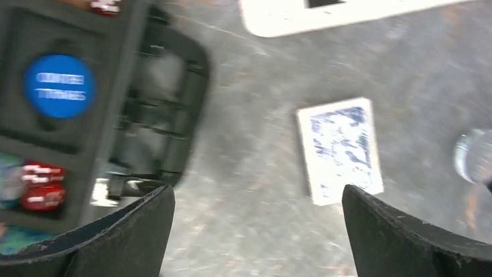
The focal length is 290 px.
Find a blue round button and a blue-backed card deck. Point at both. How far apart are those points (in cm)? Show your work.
Blue round button: at (58, 79), depth ≈ 21.8 cm
Blue-backed card deck: at (335, 123), depth ≈ 26.4 cm
Difference across the image ≈ 22.2 cm
Depth difference = 26.4 - 21.8 = 4.6 cm
Total distance = sqrt(difference across the image^2 + depth difference^2) = sqrt(22.2^2 + 4.6^2) = 22.7 cm
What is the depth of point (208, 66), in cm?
25.1
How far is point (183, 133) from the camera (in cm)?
24.9
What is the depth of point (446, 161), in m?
0.300
